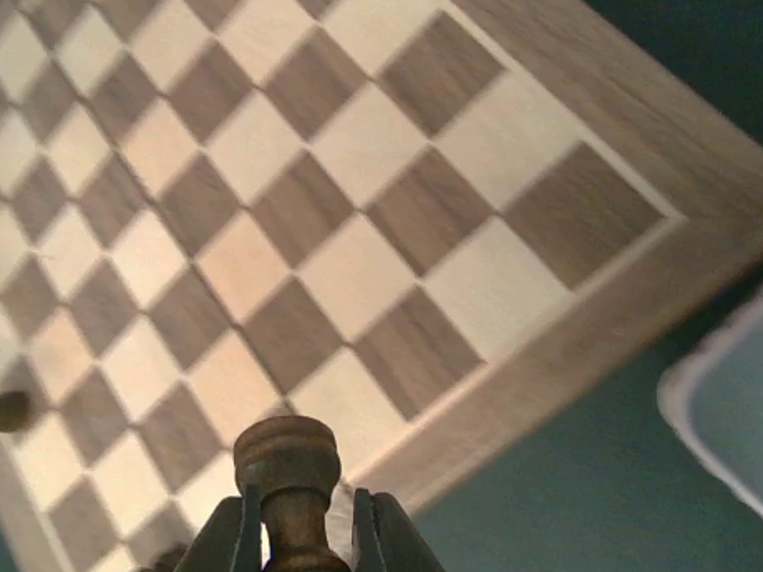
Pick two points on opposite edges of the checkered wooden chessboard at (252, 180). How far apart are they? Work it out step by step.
Real size ≈ 21.6 cm
Opposite edges: (26, 387), (449, 2)
Size in the image = sqrt((449 - 26)^2 + (387 - 2)^2) = 572 px
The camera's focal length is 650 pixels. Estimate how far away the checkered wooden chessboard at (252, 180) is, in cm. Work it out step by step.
Depth = focal length * real size / size in the image = 650 * 21.6 / 572 = 24.5 cm
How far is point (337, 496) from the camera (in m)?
0.201
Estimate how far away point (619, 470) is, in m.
0.188
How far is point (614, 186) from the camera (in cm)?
17.2
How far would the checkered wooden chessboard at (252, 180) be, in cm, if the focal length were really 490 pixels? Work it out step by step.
Depth = focal length * real size / size in the image = 490 * 21.6 / 572 = 18.5 cm
